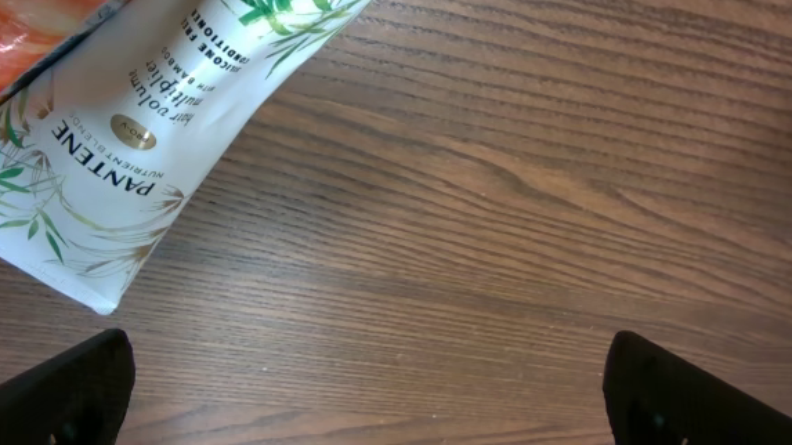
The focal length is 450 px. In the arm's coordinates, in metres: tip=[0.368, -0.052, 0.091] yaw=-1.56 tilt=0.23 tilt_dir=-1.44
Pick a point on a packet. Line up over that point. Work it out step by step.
Packet: pixel (11, 0)
Going straight down, the gripper lands at: (306, 179)
Error right in the image ≈ -0.076 m
Error up in the image ≈ 0.068 m
Image right, in the arm's axes = (cos(yaw), sin(yaw)) = (cos(-1.56), sin(-1.56)) = (0.011, -1.000)
Image up, in the arm's axes = (-sin(yaw), cos(yaw)) = (1.000, 0.011)
Move = error right × image right + error up × image up = -0.076 × (0.011, -1.000) + 0.068 × (1.000, 0.011) = (0.067, 0.077) m
Goal = tip + move = (0.368, -0.052) + (0.067, 0.077) = (0.435, 0.025) m
Distance to move = √(0.067² + 0.077²) = 0.102 m
Already lined up (within 0.02 m)? 0.102 ≥ 0.02, so no
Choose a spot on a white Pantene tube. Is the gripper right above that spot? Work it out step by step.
White Pantene tube: pixel (64, 183)
Going straight down, the gripper lands at: (306, 179)
Error right in the image ≈ -0.075 m
Error up in the image ≈ 0.019 m
Image right, in the arm's axes = (cos(yaw), sin(yaw)) = (cos(-1.56), sin(-1.56)) = (0.011, -1.000)
Image up, in the arm's axes = (-sin(yaw), cos(yaw)) = (1.000, 0.011)
Move = error right × image right + error up × image up = -0.075 × (0.011, -1.000) + 0.019 × (1.000, 0.011) = (0.018, 0.075) m
Goal = tip + move = (0.368, -0.052) + (0.018, 0.075) = (0.386, 0.023) m
Distance to move = √(0.018² + 0.075²) = 0.077 m
Lined up (within 0.02 m)? 0.077 ≥ 0.02, so no
